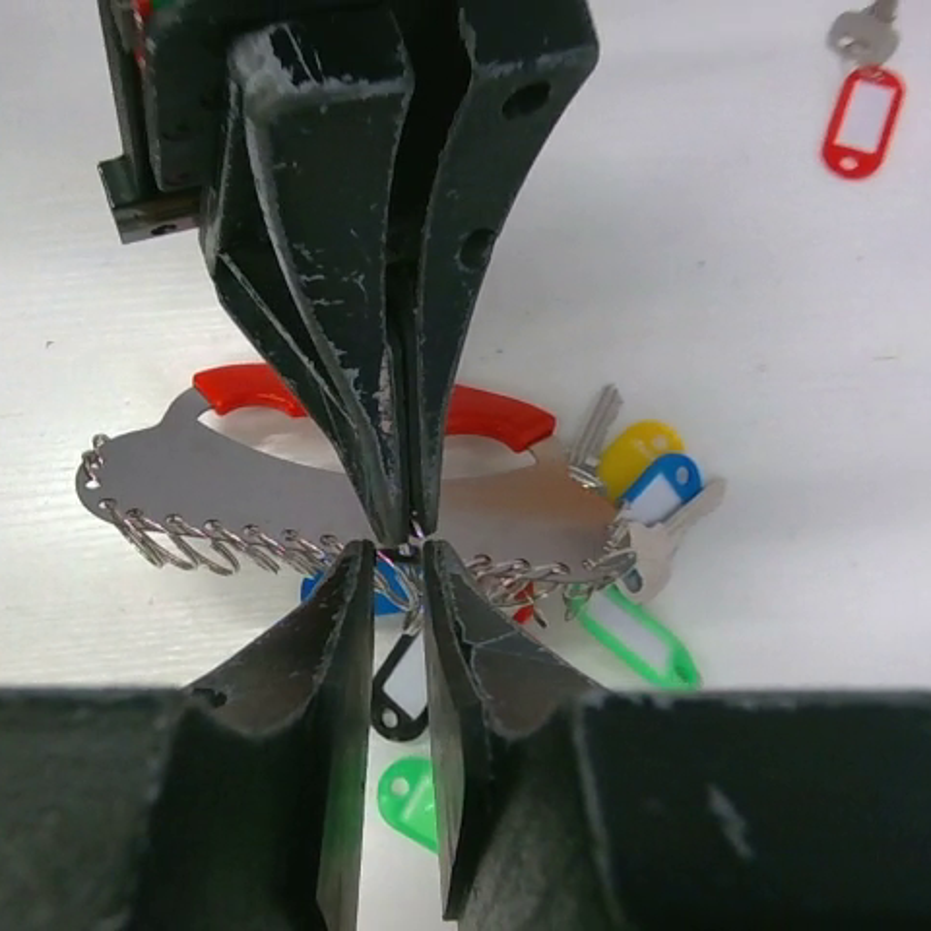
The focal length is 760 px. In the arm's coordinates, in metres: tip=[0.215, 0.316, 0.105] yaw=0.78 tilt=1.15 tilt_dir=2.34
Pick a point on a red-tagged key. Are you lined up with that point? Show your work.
Red-tagged key: at (871, 92)
Where the gripper would land, going straight down: (399, 599)
Offset right in the image: about 0.179 m
Offset up in the image: about 0.188 m
Image right, in the arm's axes = (cos(yaw), sin(yaw)) = (cos(0.78), sin(0.78)) = (0.711, 0.703)
Image up, in the arm's axes = (-sin(yaw), cos(yaw)) = (-0.703, 0.711)
Move = offset right * image right + offset up * image up = 0.179 * (0.711, 0.703) + 0.188 * (-0.703, 0.711) = (-0.005, 0.260) m
Target = tip + move = (0.215, 0.316) + (-0.005, 0.260) = (0.210, 0.576) m
Length of the move = sqrt((-0.005)^2 + 0.260^2) = 0.260 m
Lined up (within 0.02 m)? 0.260 >= 0.02, so no
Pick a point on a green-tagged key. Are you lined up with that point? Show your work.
Green-tagged key: at (406, 784)
Where the gripper would land, going straight down: (399, 599)
Offset right in the image: about 0.001 m
Offset up in the image: about -0.056 m
Image right, in the arm's axes = (cos(yaw), sin(yaw)) = (cos(0.78), sin(0.78)) = (0.711, 0.703)
Image up, in the arm's axes = (-sin(yaw), cos(yaw)) = (-0.703, 0.711)
Move = offset right * image right + offset up * image up = 0.001 * (0.711, 0.703) + (-0.056) * (-0.703, 0.711) = (0.040, -0.039) m
Target = tip + move = (0.215, 0.316) + (0.040, -0.039) = (0.255, 0.277) m
Length of the move = sqrt(0.040^2 + (-0.039)^2) = 0.056 m
Lined up (within 0.02 m)? 0.056 >= 0.02, so no
